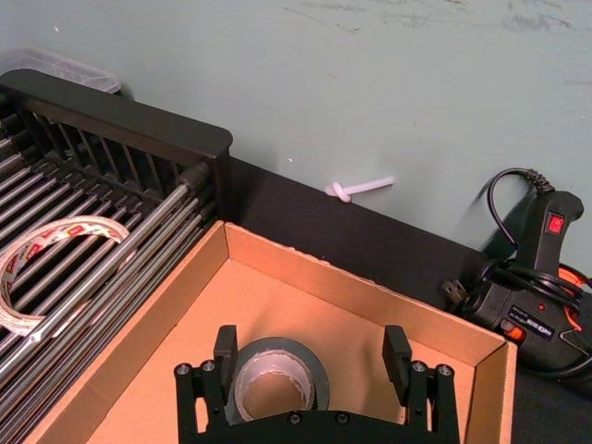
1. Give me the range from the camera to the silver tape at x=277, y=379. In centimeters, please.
The camera is 22.6 centimeters from the silver tape at x=277, y=379.
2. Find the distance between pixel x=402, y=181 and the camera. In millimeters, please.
Estimated at 304 millimeters.
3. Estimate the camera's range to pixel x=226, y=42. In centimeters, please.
Somewhere near 30.0 centimeters.
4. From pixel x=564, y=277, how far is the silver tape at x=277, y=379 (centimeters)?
My estimate is 19.4 centimeters.
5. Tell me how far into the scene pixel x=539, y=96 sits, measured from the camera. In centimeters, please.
It's about 21.6 centimeters away.
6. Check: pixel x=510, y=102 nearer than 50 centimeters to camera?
Yes
